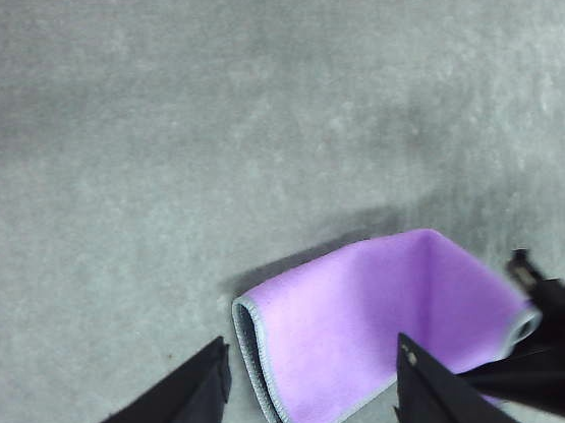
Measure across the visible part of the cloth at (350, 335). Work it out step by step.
True size ≈ 16.7 cm
Edge pixels: (253, 383), (488, 268)
Size in the image = √((488 − 253)² + (383 − 268)²) = 262 px
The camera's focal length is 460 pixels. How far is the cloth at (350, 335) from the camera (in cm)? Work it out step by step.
Depth = focal length × true size ÷ size in the image = 460 × 16.7 ÷ 262 = 29.3 cm
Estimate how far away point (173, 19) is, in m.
0.266
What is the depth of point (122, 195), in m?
0.256
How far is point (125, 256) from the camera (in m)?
0.259
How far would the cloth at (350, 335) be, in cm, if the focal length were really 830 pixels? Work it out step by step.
Depth = focal length × true size ÷ size in the image = 830 × 16.7 ÷ 262 = 52.9 cm
